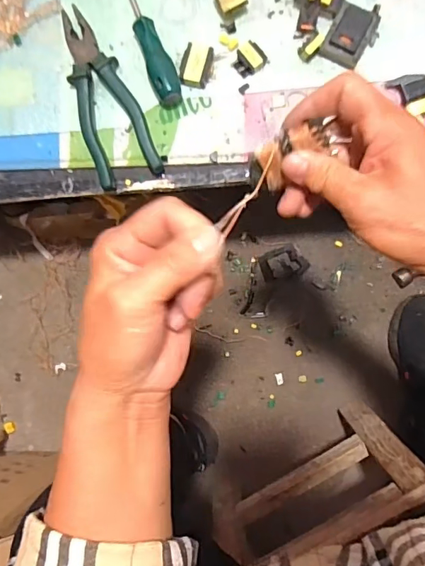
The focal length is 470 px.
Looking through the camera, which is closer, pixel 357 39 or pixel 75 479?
pixel 75 479

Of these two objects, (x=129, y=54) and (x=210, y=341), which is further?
(x=210, y=341)

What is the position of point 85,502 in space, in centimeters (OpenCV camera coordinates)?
(-7.1, 12.2, 26.1)

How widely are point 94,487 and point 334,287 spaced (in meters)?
0.59

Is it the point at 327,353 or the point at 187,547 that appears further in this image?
the point at 327,353

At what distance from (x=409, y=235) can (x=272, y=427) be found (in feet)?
1.88

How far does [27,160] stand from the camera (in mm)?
533

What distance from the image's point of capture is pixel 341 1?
19.13 inches

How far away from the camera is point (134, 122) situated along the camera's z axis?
1.657 ft

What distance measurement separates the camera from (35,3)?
1.726 feet

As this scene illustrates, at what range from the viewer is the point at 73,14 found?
515mm

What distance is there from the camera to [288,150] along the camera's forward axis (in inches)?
11.42

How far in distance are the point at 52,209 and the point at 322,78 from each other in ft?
1.37

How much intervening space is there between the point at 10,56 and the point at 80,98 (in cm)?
10.7

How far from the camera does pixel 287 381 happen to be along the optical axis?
2.541ft

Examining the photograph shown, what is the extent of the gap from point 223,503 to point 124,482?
446mm

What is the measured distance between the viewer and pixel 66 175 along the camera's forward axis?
1.749 ft

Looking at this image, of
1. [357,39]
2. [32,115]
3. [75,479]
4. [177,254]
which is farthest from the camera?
[32,115]

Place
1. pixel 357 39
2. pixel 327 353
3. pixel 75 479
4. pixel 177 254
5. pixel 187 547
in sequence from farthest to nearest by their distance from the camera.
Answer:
pixel 327 353 → pixel 357 39 → pixel 187 547 → pixel 75 479 → pixel 177 254

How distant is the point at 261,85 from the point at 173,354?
347 millimetres

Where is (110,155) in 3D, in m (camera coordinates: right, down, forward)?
(-0.114, -0.142, 0.525)

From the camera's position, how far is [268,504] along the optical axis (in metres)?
0.63

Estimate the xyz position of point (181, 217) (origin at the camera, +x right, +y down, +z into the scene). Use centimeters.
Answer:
(-1.7, -3.4, 24.7)
